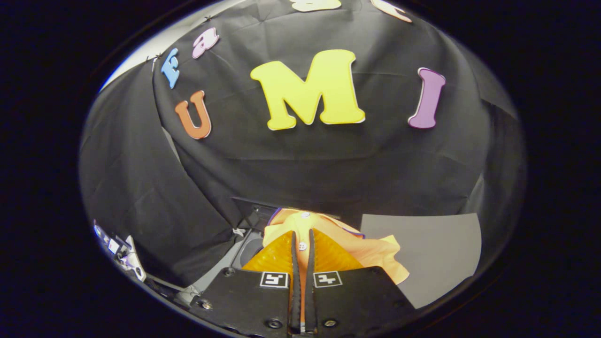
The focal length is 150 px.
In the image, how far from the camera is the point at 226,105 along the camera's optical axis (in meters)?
0.543

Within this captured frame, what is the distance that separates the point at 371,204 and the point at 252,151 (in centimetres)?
67.2

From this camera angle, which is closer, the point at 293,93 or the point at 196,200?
the point at 293,93

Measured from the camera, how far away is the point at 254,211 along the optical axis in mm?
450

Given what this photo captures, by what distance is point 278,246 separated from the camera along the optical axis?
0.108 m

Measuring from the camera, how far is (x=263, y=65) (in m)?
0.392

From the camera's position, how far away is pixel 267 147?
2.149ft

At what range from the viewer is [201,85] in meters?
0.477

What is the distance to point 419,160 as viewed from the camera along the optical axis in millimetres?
500

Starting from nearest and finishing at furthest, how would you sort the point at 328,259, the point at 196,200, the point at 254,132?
the point at 328,259 < the point at 254,132 < the point at 196,200

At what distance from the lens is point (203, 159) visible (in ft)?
2.704

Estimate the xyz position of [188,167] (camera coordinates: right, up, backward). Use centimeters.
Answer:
(-86.9, 2.5, -88.8)

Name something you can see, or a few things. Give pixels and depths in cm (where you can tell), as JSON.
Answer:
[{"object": "orange garment", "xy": [361, 246]}, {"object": "grey flat panel", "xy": [432, 253]}, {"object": "washing machine", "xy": [251, 249], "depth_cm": 51.5}]

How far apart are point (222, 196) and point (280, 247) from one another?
118.5cm

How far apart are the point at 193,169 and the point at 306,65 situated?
3.535 ft

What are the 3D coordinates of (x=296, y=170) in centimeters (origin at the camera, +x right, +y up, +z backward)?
(-4.1, 0.3, -70.0)

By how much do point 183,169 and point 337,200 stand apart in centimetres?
108.5
